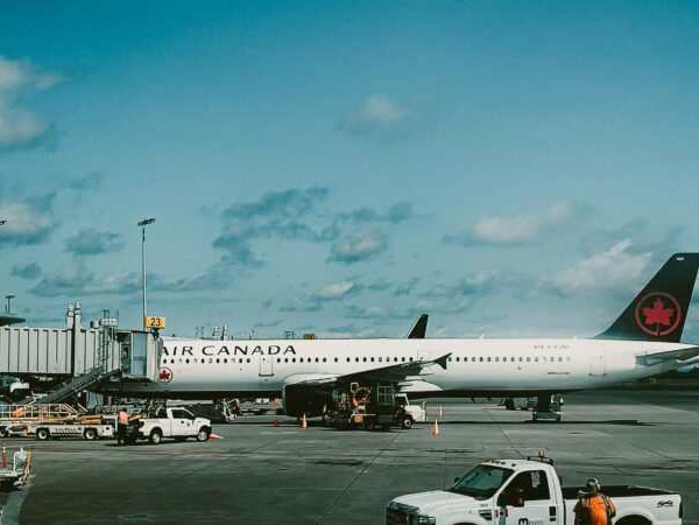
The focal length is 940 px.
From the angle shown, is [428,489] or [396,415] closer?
[428,489]

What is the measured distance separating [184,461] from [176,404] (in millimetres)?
46620

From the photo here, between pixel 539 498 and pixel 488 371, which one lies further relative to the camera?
pixel 488 371

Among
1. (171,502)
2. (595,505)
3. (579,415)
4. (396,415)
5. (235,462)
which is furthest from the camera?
(579,415)

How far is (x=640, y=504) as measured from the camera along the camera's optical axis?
14.7 m

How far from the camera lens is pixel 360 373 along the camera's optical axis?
54.7m

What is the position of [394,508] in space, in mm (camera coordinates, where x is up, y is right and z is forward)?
(-3955, 722, 15218)

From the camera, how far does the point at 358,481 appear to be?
85.0 feet

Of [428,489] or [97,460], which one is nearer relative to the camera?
[428,489]

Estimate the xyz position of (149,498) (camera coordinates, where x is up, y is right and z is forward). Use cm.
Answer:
(-565, -478, 2250)

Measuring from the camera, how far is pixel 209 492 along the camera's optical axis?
23.6 meters

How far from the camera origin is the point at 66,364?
5292 cm

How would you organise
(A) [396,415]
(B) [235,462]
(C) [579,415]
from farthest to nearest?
(C) [579,415] > (A) [396,415] > (B) [235,462]

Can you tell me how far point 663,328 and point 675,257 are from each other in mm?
4311

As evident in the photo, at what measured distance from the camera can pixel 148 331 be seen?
55.9m

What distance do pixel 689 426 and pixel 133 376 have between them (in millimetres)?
31381

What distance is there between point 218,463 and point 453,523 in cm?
1821

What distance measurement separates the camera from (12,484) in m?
24.3

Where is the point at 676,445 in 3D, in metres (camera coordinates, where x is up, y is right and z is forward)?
(-7.52, 13.47, 39.11)

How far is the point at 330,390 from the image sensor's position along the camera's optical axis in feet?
180

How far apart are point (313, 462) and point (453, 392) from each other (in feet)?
85.3

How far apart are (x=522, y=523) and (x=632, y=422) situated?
43.9 meters

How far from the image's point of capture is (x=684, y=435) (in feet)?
147
